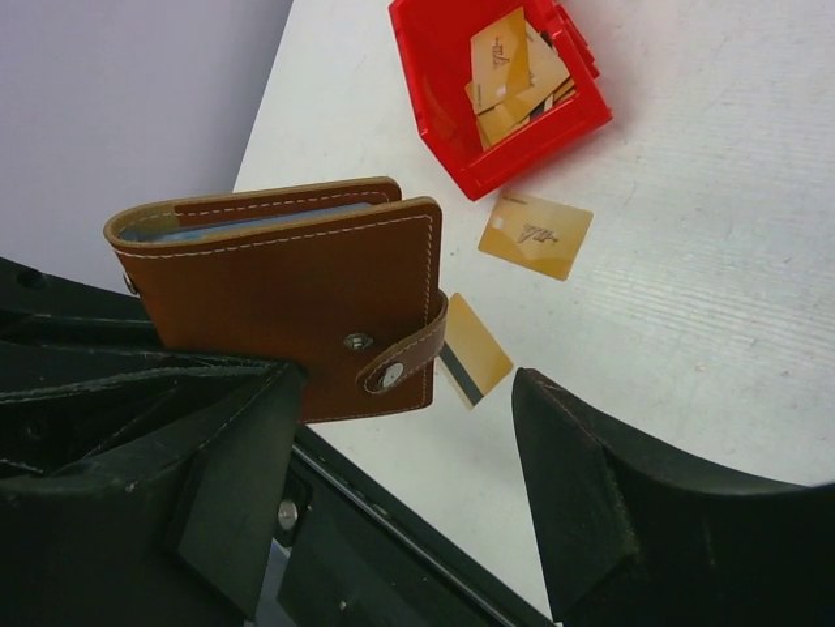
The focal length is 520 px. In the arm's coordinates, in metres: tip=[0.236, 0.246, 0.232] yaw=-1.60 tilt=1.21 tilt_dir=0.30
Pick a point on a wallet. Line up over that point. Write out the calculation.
Wallet: at (329, 290)
Spot straight below the gripper: (650, 404)
Offset right in the image ≈ -0.008 m
Offset up in the image ≈ 0.022 m
Image right, in the arm's axes = (cos(yaw), sin(yaw)) = (cos(-1.60), sin(-1.60)) = (-0.029, -1.000)
Image up, in the arm's axes = (-sin(yaw), cos(yaw)) = (1.000, -0.029)
Move = offset right × image right + offset up × image up = -0.008 × (-0.029, -1.000) + 0.022 × (1.000, -0.029) = (0.022, 0.007) m
Target = tip + move = (0.236, 0.246) + (0.022, 0.007) = (0.258, 0.253) m
Length of the move = √(0.022² + 0.007²) = 0.023 m
Lined up before the move (within 0.02 m)? 0.023 ≥ 0.02, so no
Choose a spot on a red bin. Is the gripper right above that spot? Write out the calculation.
Red bin: at (433, 29)
Spot straight below the gripper: (650, 404)
Offset right in the image ≈ -0.133 m
Offset up in the image ≈ 0.322 m
Image right, in the arm's axes = (cos(yaw), sin(yaw)) = (cos(-1.60), sin(-1.60)) = (-0.029, -1.000)
Image up, in the arm's axes = (-sin(yaw), cos(yaw)) = (1.000, -0.029)
Move = offset right × image right + offset up × image up = -0.133 × (-0.029, -1.000) + 0.322 × (1.000, -0.029) = (0.326, 0.124) m
Target = tip + move = (0.236, 0.246) + (0.326, 0.124) = (0.562, 0.370) m
Length of the move = √(0.326² + 0.124²) = 0.349 m
Lined up (within 0.02 m)? 0.349 ≥ 0.02, so no
